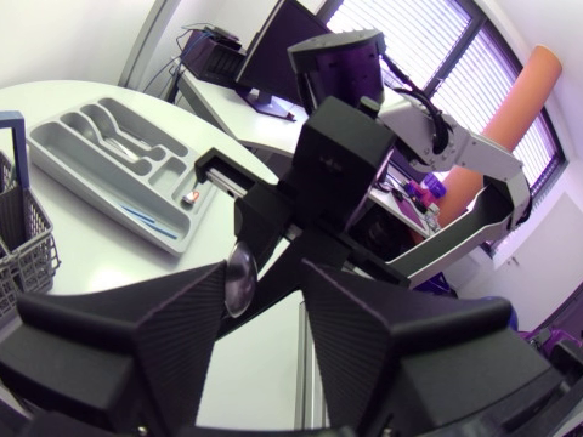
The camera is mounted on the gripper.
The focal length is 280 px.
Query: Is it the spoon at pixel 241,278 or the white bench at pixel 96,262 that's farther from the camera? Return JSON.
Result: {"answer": "white bench"}
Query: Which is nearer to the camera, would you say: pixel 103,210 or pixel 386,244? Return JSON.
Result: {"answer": "pixel 103,210"}
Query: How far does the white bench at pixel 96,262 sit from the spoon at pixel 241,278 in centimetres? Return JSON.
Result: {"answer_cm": 32.3}
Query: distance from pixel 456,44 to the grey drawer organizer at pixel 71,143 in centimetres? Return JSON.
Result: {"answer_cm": 292.0}
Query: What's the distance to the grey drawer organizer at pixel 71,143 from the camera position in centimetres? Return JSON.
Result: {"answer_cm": 36.4}
